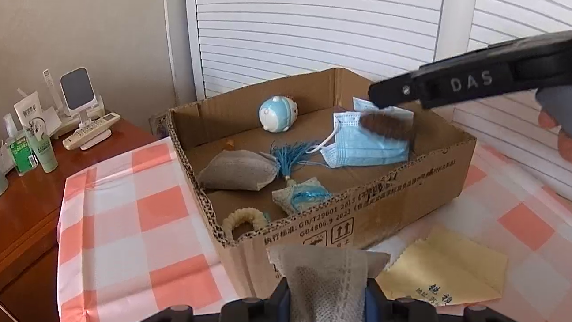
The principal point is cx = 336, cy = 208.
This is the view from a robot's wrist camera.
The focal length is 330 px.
1. Where in 3D space is the blue plush toy, relative to the camera? Use the camera axes x right, y down, z forward and give the answer in inches.
(-2.6, -4.5, 15.4)
2. With axes x right, y down, z forward, give the vector in inches that goes from the camera to the cream scrunchie.
(-2.9, 0.4, 11.0)
3. What are the coordinates, in inches, of the grey fabric pouch in a camera-centered frame with axes x right, y down, z forward?
(0.0, 1.5, 5.3)
